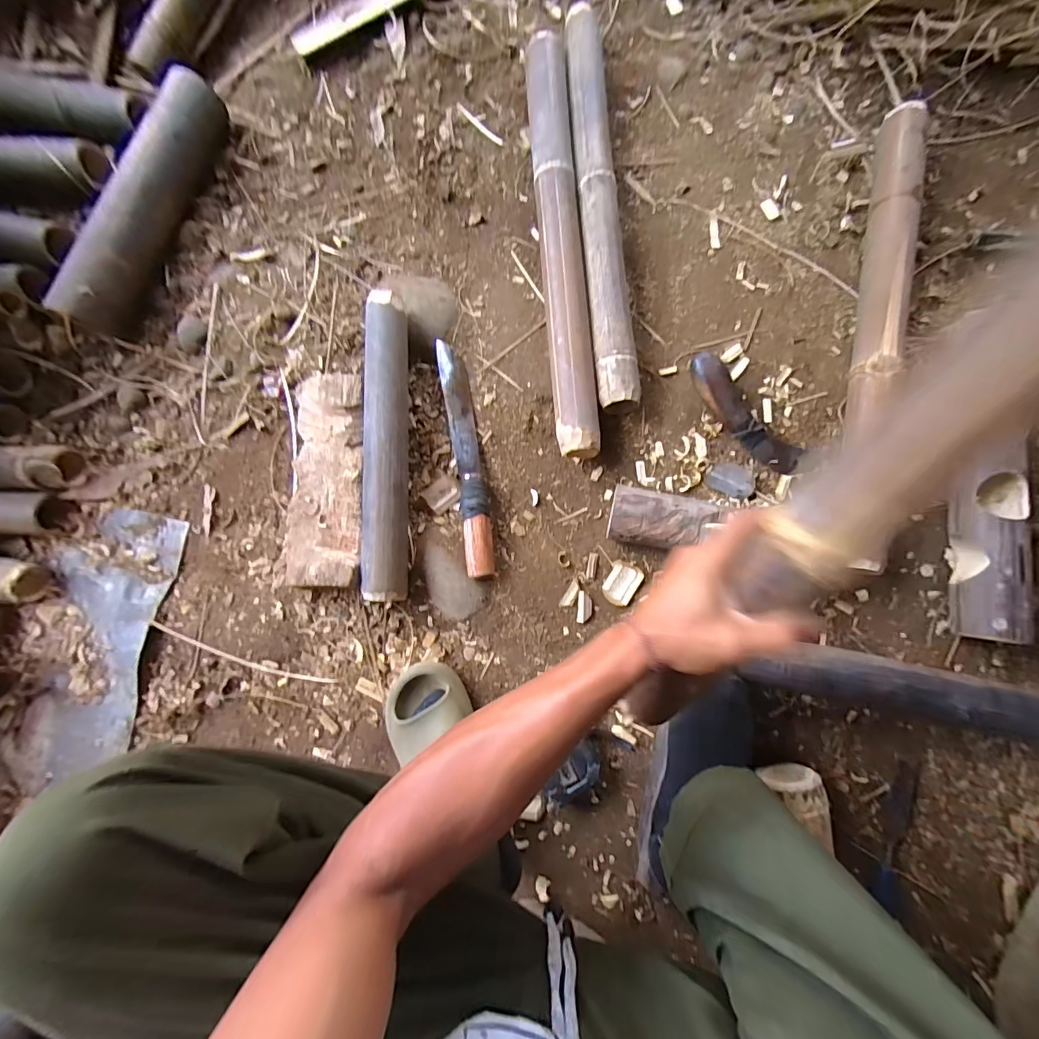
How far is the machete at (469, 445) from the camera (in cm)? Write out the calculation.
Edge pixels: (449, 345), (484, 580)
Physical span ≈ 33.6 cm
Apparent span = √((484 - 449)² + (580 - 345)²) = 238 px
Focal length ≈ 450 px
Distance = focal length × physical span / apparent span = 450 × 33.6 / 238 = 63.5 cm
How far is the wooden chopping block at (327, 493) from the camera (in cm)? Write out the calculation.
Edge pixels: (325, 373), (321, 588)
Physical span ≈ 29.8 cm
Apparent span = √((325 - 321)² + (588 - 373)²) = 215 px
Distance = focal length × physical span / apparent span = 450 × 29.8 / 215 = 62.4 cm
